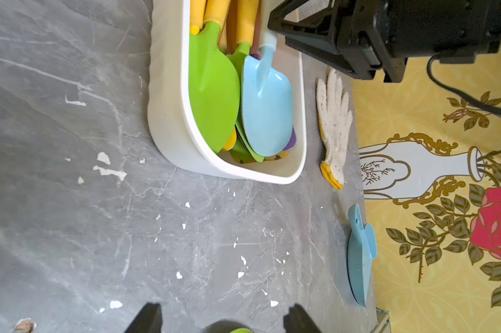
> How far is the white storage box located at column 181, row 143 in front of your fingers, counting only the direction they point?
0.107 meters
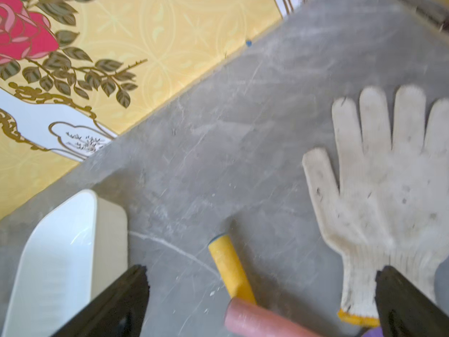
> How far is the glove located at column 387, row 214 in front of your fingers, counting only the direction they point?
0.120 meters
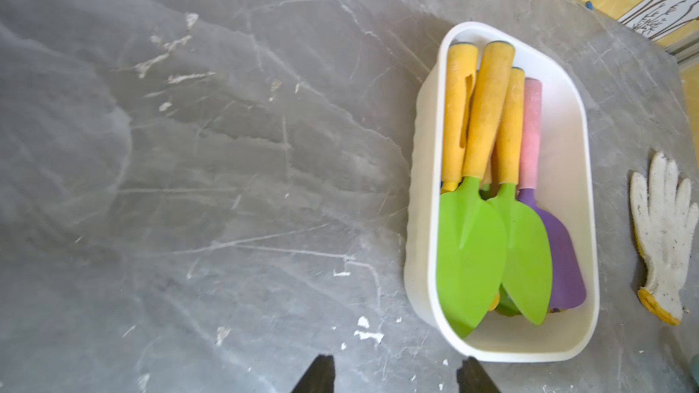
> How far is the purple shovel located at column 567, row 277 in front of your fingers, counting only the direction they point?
0.128 meters
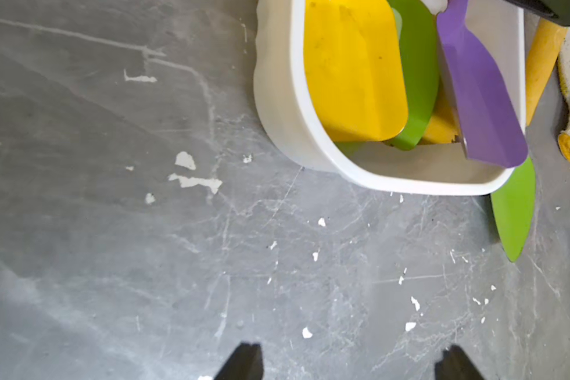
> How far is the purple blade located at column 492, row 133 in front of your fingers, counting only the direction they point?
0.138 meters
